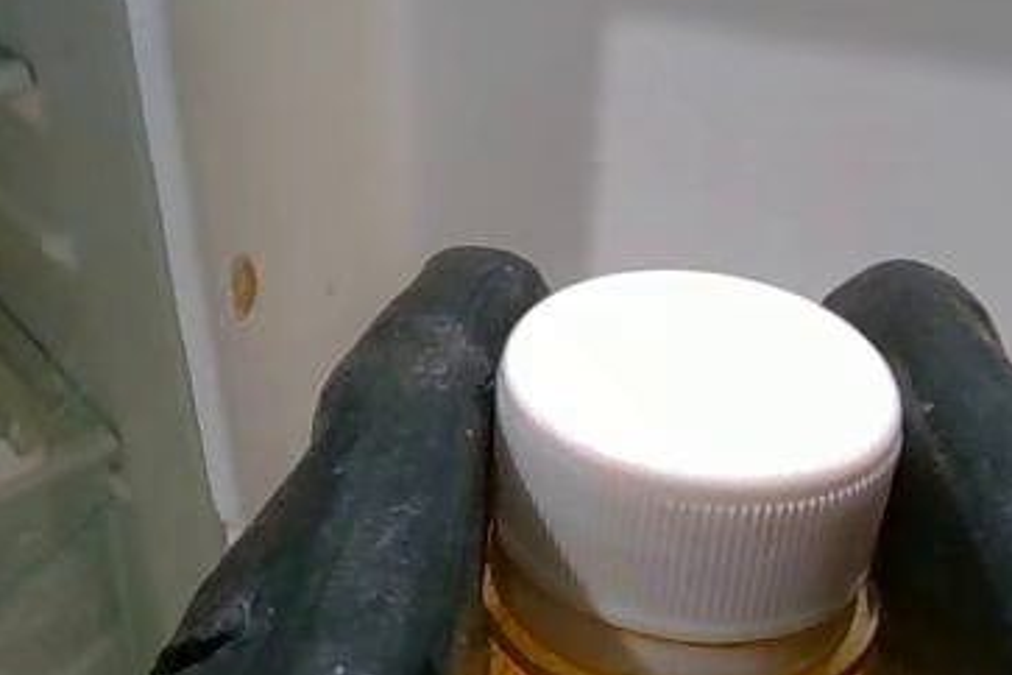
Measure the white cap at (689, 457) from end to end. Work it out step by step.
Physical size ≈ 2.5 cm
Opposite edges: (504, 438), (890, 478)
Apparent size = sqrt((890 - 504)^2 + (478 - 438)^2) = 388 px
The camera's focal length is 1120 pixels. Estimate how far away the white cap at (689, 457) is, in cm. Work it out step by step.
Distance from the camera = focal length * physical size / apparent size = 1120 * 2.5 / 388 = 7.2 cm
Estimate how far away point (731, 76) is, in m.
0.287
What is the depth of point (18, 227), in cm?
52.0
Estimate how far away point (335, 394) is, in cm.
7.6
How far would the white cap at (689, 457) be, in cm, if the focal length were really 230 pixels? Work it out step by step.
Distance from the camera = focal length * physical size / apparent size = 230 * 2.5 / 388 = 1.5 cm
